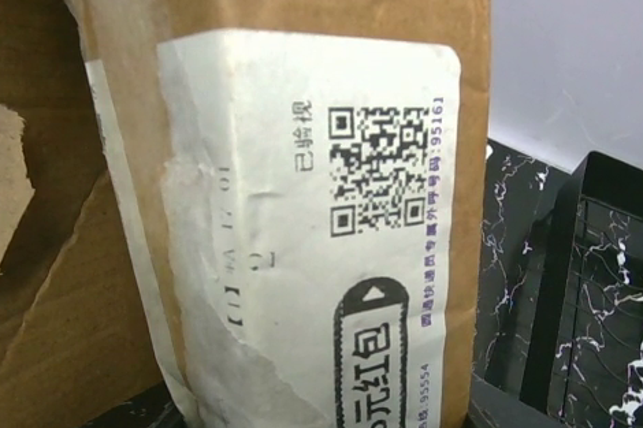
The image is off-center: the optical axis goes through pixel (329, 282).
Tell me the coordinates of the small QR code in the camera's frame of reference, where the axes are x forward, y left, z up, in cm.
(6.8, -0.6, 1.8)
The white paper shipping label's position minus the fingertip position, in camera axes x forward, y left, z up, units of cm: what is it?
(-8.5, 0.1, 3.1)
